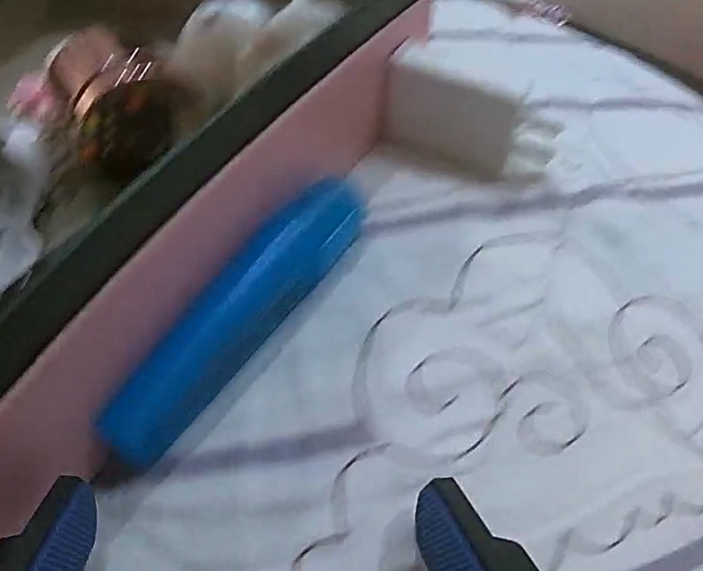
Of the blue cylinder @ (233, 331) and the box @ (101, 359), the shallower in depth is the box.
The distance of the white quilted bed @ (576, 449) from the white block @ (452, 113) is about 12.0 centimetres.
The actual distance between the box @ (101, 359) and the point at (435, 160) is close to 13.9 centimetres.
The range from the camera to the white quilted bed @ (576, 449) is 13.0 centimetres.
